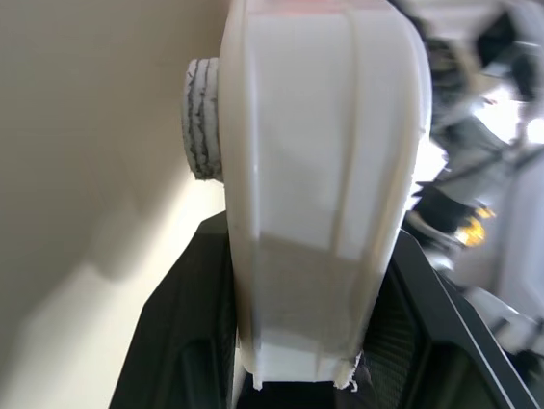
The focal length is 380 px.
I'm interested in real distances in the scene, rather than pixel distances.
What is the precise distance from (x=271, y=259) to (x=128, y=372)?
0.03 meters

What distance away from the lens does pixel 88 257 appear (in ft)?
0.30

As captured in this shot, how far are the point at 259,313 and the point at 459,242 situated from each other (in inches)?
13.82

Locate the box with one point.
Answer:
(312, 156)

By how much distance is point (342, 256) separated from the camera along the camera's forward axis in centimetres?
6.2

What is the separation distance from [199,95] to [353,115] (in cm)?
2.6

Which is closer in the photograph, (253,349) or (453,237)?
(253,349)

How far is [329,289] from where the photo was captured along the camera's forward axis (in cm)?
6.6

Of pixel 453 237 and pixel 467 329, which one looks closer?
pixel 467 329

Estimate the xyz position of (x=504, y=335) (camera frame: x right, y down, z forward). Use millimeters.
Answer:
(223, 126, 369)

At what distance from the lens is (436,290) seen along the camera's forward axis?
0.07 metres

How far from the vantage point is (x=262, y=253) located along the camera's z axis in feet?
0.20

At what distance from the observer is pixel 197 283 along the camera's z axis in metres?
0.07

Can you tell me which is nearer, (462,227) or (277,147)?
(277,147)

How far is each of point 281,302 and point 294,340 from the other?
0.038ft

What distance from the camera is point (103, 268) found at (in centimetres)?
9.6

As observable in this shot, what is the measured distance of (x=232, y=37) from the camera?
2.33 inches

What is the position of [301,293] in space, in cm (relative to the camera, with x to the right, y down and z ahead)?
(0.5, 1.5, 6.6)
